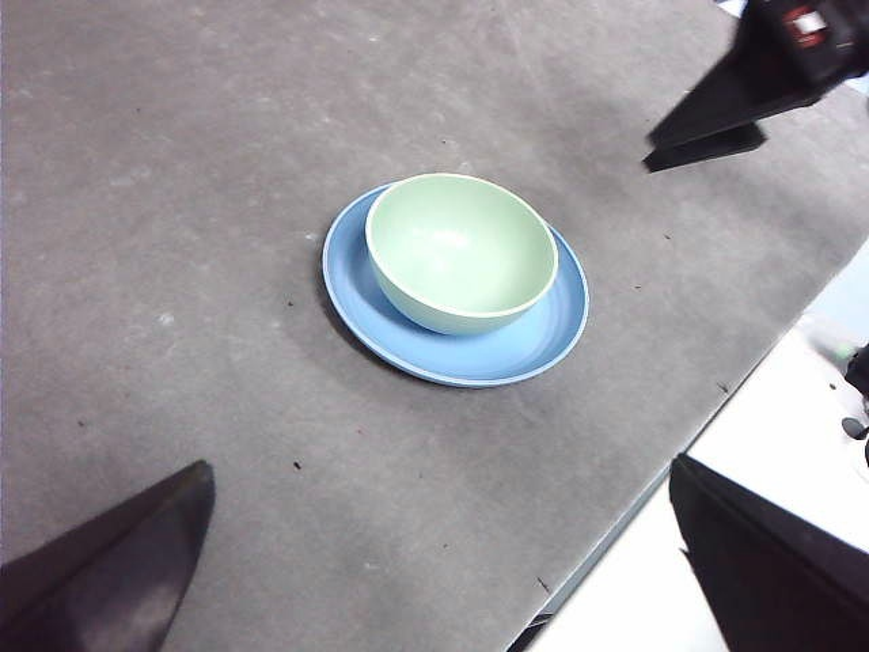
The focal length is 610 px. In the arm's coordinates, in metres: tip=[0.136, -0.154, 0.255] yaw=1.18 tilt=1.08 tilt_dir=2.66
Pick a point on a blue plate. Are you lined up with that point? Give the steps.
Blue plate: pixel (518, 352)
Where the gripper would land, going straight down: below the image
Error right in the image ≈ 0.089 m
Error up in the image ≈ 0.215 m
Image right, in the arm's axes = (cos(yaw), sin(yaw)) = (cos(1.18), sin(1.18)) = (0.381, 0.925)
Image up, in the arm's axes = (-sin(yaw), cos(yaw)) = (-0.925, 0.381)
Move = error right × image right + error up × image up = 0.089 × (0.381, 0.925) + 0.215 × (-0.925, 0.381) = (-0.165, 0.164) m
Goal = tip + move = (0.136, -0.154) + (-0.165, 0.164) = (-0.029, 0.010) m
Distance to move = √((-0.165)² + 0.164²) = 0.233 m
Lined up (within 0.02 m)? 0.233 ≥ 0.02, so no
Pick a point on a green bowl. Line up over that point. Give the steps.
Green bowl: pixel (463, 254)
Where the gripper would land, going straight down: below the image
Error right in the image ≈ 0.049 m
Error up in the image ≈ 0.300 m
Image right, in the arm's axes = (cos(yaw), sin(yaw)) = (cos(1.18), sin(1.18)) = (0.381, 0.925)
Image up, in the arm's axes = (-sin(yaw), cos(yaw)) = (-0.925, 0.381)
Move = error right × image right + error up × image up = 0.049 × (0.381, 0.925) + 0.300 × (-0.925, 0.381) = (-0.259, 0.160) m
Goal = tip + move = (0.136, -0.154) + (-0.259, 0.160) = (-0.123, 0.006) m
Distance to move = √((-0.259)² + 0.160²) = 0.304 m
Lined up already (within 0.02 m)? 0.304 ≥ 0.02, so no
